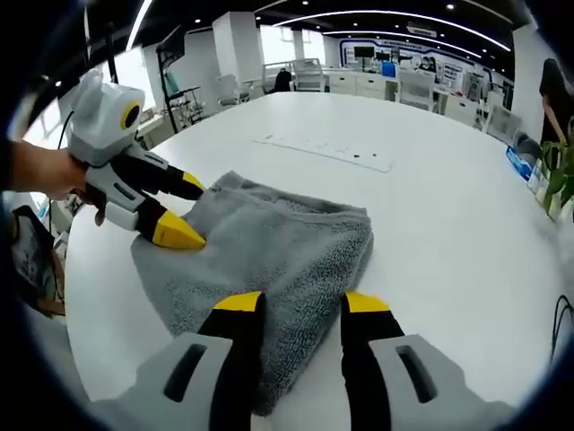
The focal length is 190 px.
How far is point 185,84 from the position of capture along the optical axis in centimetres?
312.2

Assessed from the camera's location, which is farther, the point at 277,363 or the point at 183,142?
the point at 183,142

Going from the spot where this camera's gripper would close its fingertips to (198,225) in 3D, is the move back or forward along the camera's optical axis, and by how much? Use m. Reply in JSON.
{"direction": "forward", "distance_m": 0.033}

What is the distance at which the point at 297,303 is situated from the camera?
0.098m

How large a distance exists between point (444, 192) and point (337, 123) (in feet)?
1.025

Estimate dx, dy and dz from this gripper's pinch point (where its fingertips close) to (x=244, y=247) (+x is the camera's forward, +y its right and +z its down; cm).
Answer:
(0.6, -5.0, -2.8)

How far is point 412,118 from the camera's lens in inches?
18.78

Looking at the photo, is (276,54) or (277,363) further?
(276,54)

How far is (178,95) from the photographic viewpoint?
129.8cm

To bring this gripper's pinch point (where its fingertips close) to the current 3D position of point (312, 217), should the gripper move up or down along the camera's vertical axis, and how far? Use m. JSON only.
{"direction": "up", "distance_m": 0.050}

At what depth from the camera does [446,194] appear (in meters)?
0.215

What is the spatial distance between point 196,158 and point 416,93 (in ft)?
8.081

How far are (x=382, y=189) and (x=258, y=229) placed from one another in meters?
0.176

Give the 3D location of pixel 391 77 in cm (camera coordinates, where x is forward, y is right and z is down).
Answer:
(208.8, 143.0, -200.2)

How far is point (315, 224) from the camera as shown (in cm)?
13.7

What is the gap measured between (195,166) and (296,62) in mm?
2822

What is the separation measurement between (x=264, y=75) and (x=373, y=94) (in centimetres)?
163.3

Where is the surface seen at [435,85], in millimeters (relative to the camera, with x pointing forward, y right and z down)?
(1498, 1730, -1552)

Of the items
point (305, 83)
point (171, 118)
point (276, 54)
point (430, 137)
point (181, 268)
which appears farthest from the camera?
point (276, 54)

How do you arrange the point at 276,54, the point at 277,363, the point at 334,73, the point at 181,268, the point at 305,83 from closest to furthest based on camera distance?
the point at 277,363, the point at 181,268, the point at 334,73, the point at 305,83, the point at 276,54

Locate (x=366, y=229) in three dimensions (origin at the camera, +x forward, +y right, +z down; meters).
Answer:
(0.128, 0.049, 0.014)

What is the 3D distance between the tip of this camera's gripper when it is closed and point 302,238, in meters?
0.037

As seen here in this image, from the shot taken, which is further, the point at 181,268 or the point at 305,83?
the point at 305,83

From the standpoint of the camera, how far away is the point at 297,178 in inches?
10.60

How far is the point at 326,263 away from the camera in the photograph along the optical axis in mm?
111

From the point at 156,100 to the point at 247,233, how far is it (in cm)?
484.9

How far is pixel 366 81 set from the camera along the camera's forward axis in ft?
6.262
